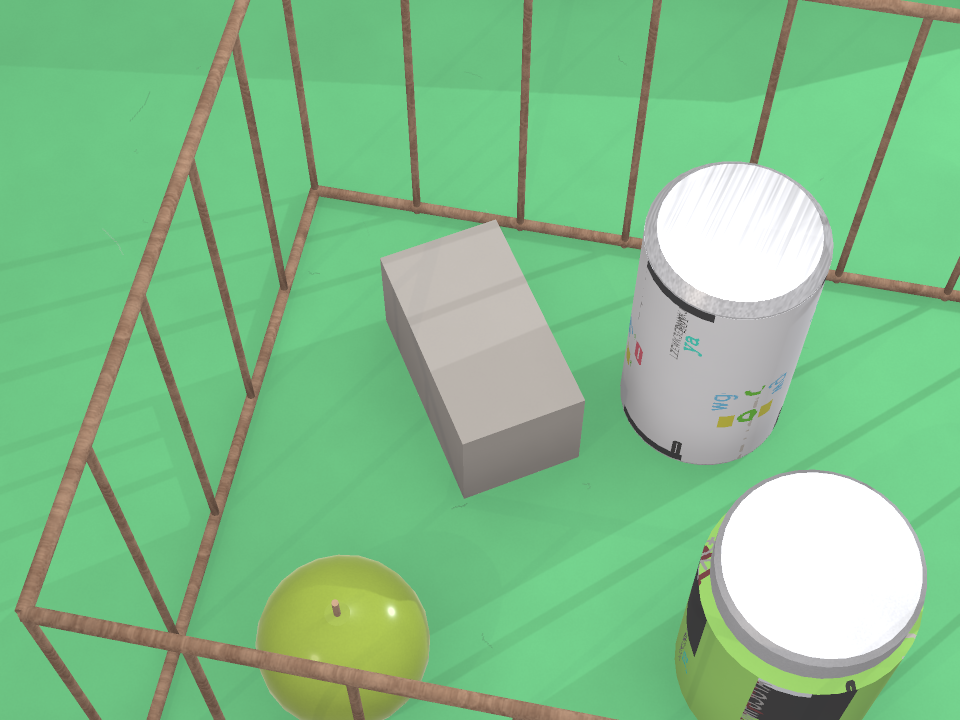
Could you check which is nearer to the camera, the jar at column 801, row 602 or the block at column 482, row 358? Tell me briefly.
Should be the jar.
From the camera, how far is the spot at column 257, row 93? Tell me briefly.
Its depth is about 29.6 in.
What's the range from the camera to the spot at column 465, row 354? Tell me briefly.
It's roughly 24.7 in from the lens.
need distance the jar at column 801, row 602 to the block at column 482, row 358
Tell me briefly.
Roughly 6.6 in.
